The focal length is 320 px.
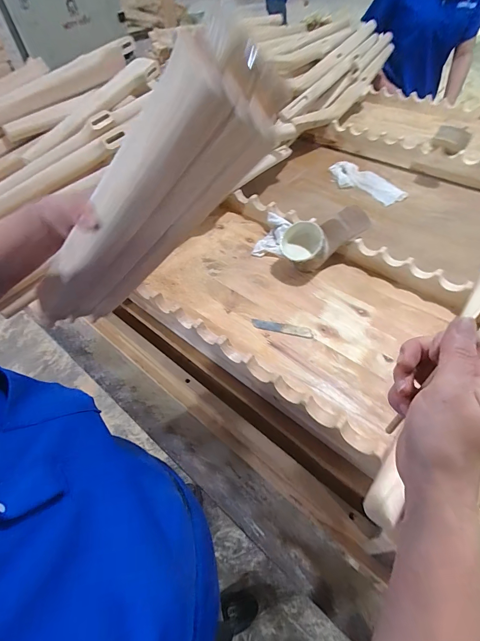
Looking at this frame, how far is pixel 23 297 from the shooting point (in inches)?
20.38

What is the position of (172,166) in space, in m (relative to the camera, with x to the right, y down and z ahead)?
(-0.055, -0.126, 0.259)

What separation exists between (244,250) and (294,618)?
3.736ft

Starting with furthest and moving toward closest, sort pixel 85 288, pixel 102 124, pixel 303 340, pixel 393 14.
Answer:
pixel 393 14
pixel 102 124
pixel 303 340
pixel 85 288

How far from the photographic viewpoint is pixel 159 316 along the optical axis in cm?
57.2

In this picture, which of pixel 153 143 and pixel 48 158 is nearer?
pixel 153 143

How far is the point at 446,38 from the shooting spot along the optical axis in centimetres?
121.7

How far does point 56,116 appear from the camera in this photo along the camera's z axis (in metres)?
0.721

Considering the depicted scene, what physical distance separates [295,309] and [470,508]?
15.90 inches

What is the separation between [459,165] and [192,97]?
866mm

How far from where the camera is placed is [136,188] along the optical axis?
27.9 centimetres

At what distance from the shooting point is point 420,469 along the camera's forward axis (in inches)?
8.21

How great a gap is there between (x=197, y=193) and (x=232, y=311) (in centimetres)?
30.0

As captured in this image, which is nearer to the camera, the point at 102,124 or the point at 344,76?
the point at 102,124

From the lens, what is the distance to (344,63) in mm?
1025

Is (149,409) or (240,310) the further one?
(149,409)

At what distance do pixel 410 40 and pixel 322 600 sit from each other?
1731 mm

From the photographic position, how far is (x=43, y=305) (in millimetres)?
402

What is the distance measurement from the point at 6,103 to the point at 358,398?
0.934m

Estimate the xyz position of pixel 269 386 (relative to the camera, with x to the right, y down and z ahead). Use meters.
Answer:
(0.040, 0.090, 0.454)

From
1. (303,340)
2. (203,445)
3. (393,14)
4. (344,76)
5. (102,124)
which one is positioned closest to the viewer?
(303,340)

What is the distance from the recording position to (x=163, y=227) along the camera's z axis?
0.329 m

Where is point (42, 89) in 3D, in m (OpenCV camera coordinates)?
(-0.445, -0.521, 0.706)
